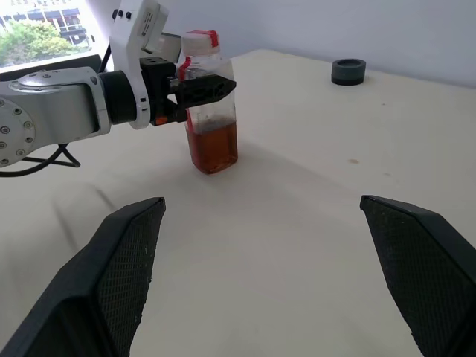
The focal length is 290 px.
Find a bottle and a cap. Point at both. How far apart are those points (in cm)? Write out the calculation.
Bottle: pixel (210, 126), depth ≈ 34.0 cm
Cap: pixel (197, 42), depth ≈ 30.0 cm
Gap in the image plane ≈ 8.0 cm
Depth gap = 34.0 − 30.0 = 4.0 cm
Straight-line distance = √(gap in the image plane² + depth gap²) = √(8.0² + 4.0²) = 8.9 cm
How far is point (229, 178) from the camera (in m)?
0.369
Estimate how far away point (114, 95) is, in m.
0.269
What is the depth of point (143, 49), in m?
0.273
